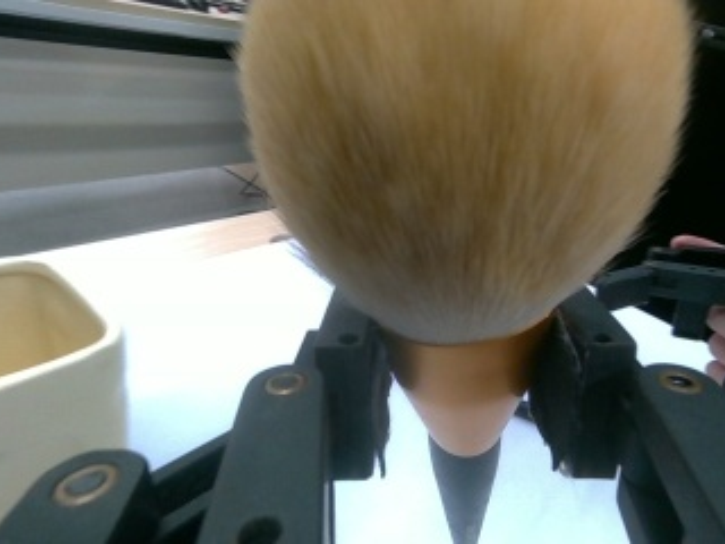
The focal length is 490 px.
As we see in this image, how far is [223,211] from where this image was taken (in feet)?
6.83

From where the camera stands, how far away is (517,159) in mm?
52

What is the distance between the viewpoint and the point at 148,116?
155.3 centimetres

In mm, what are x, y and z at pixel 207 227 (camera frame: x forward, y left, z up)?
(562, 170, 49)

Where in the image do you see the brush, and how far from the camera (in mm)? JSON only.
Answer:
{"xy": [461, 184], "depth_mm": 54}

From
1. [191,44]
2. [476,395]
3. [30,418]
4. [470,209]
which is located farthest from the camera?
[191,44]

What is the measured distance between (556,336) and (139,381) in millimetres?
311

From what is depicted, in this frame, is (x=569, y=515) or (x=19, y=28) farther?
(x=19, y=28)

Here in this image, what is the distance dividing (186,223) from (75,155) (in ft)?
1.76

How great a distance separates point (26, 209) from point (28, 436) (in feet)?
5.01

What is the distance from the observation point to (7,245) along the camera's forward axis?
4.833 ft

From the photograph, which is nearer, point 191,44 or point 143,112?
point 191,44

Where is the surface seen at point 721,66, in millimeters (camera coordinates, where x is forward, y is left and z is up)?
(944, -743, 426)

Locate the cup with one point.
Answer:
[7,366]

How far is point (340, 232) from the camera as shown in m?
0.06

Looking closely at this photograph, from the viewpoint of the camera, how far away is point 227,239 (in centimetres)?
54.2

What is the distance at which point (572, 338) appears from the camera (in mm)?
78

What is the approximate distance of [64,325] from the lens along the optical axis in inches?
9.49

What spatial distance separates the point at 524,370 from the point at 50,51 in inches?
60.60
